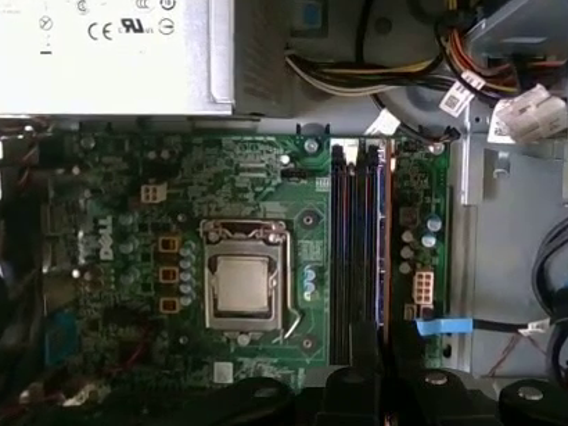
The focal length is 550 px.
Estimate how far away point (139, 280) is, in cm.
32.7
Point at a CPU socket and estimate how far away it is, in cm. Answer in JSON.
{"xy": [248, 271], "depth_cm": 32.0}
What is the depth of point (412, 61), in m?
0.320
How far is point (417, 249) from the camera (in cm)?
31.7
